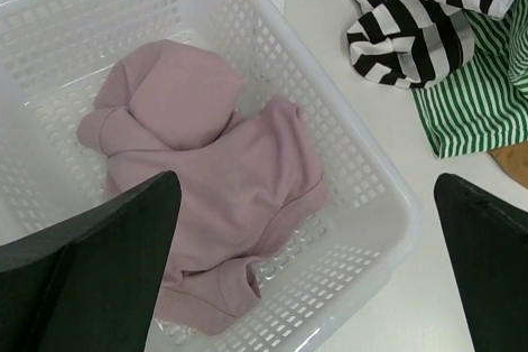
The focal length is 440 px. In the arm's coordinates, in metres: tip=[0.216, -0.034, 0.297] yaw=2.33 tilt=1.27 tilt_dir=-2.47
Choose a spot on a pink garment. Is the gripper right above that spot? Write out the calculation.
Pink garment: pixel (249, 173)
Spot straight below the gripper: (232, 255)
Error right in the picture ≈ 0.008 m
Error up in the picture ≈ 0.070 m
Picture right, in the arm's axes = (cos(yaw), sin(yaw)) = (cos(2.33), sin(2.33)) = (-0.688, 0.725)
Picture up, in the arm's axes = (-sin(yaw), cos(yaw)) = (-0.725, -0.688)
Move = error right × picture right + error up × picture up = 0.008 × (-0.688, 0.725) + 0.070 × (-0.725, -0.688) = (-0.056, -0.042) m
Target = tip + move = (0.216, -0.034) + (-0.056, -0.042) = (0.160, -0.076) m
Distance to move = √((-0.056)² + (-0.042)²) = 0.070 m
Lined up (within 0.02 m)? 0.070 ≥ 0.02, so no
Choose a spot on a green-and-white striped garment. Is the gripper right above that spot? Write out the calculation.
Green-and-white striped garment: pixel (506, 98)
Spot straight below the gripper: (232, 255)
Error right in the picture ≈ 0.307 m
Error up in the picture ≈ 0.190 m
Picture right, in the arm's axes = (cos(yaw), sin(yaw)) = (cos(2.33), sin(2.33)) = (-0.688, 0.725)
Picture up, in the arm's axes = (-sin(yaw), cos(yaw)) = (-0.725, -0.688)
Move = error right × picture right + error up × picture up = 0.307 × (-0.688, 0.725) + 0.190 × (-0.725, -0.688) = (-0.349, 0.092) m
Target = tip + move = (0.216, -0.034) + (-0.349, 0.092) = (-0.133, 0.058) m
Distance to move = √((-0.349)² + 0.092²) = 0.361 m
Lined up (within 0.02 m)? 0.361 ≥ 0.02, so no
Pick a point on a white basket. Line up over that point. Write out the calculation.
White basket: pixel (39, 42)
Spot straight below the gripper: (232, 255)
Error right in the picture ≈ -0.180 m
Error up in the picture ≈ 0.168 m
Picture right, in the arm's axes = (cos(yaw), sin(yaw)) = (cos(2.33), sin(2.33)) = (-0.688, 0.725)
Picture up, in the arm's axes = (-sin(yaw), cos(yaw)) = (-0.725, -0.688)
Move = error right × picture right + error up × picture up = -0.180 × (-0.688, 0.725) + 0.168 × (-0.725, -0.688) = (0.002, -0.246) m
Target = tip + move = (0.216, -0.034) + (0.002, -0.246) = (0.218, -0.280) m
Distance to move = √(0.002² + (-0.246)²) = 0.246 m
Lined up before the move (within 0.02 m)? 0.246 ≥ 0.02, so no
